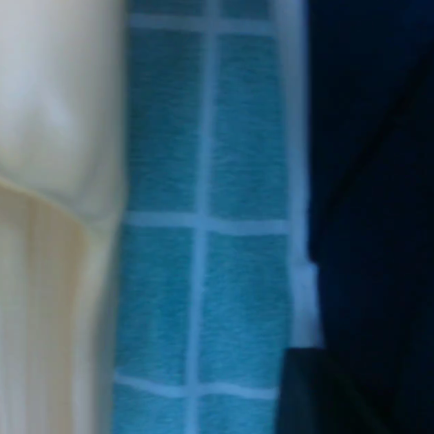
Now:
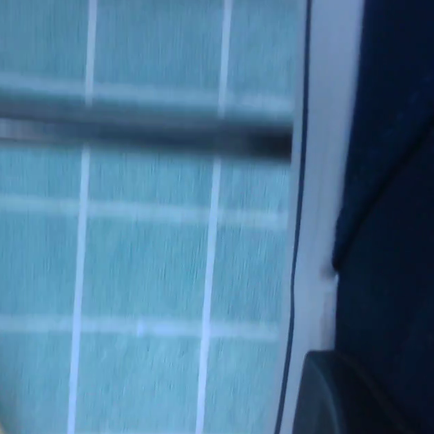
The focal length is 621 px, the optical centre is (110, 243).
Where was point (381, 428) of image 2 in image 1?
on the gripper
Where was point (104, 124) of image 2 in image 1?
out of view
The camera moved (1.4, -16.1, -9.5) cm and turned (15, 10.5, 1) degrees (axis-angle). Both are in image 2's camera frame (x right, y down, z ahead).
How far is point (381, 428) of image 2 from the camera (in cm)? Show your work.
Match in image 1: it moves with the camera, so can't triangulate
Depth ~ 9.1 cm
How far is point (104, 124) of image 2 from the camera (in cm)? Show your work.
Match in image 1: out of view, so can't triangulate
Depth ~ 22.4 cm
